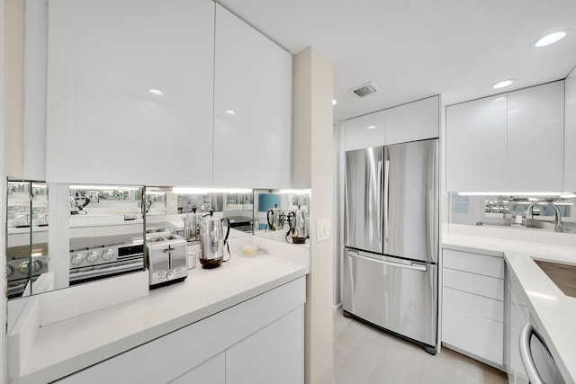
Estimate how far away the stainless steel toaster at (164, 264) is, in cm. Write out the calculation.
Opposite edges: (167, 233), (167, 285)
Physical size ~ 25.8 cm
Size in the image = 285 - 233 = 52 px
Focal length ~ 210 px
Distance from the camera = focal length * physical size / size in the image = 210 * 25.8 / 52 = 104.2 cm
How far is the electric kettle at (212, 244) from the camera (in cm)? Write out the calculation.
Opposite edges: (210, 213), (210, 268)
Physical size ~ 34.3 cm
Size in the image = 268 - 213 = 55 px
Distance from the camera = focal length * physical size / size in the image = 210 * 34.3 / 55 = 131.0 cm
